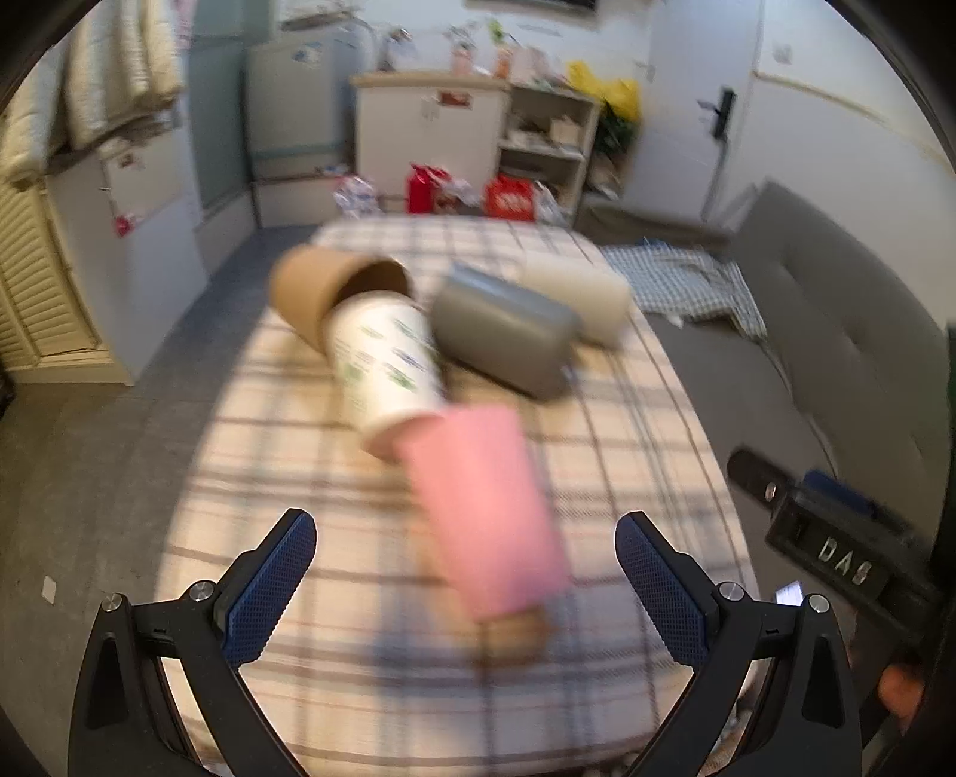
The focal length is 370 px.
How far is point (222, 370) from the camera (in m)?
0.936
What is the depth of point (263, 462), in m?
0.213
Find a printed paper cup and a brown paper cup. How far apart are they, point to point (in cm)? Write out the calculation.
Printed paper cup: at (380, 338), depth ≈ 20.6 cm
Brown paper cup: at (310, 279), depth ≈ 22.7 cm
Difference in the image plane ≈ 7.5 cm
Depth difference = 22.7 - 20.6 = 2.1 cm
Distance = √(difference in the image plane² + depth difference²) = √(7.5² + 2.1²) = 7.8 cm
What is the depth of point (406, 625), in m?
0.164
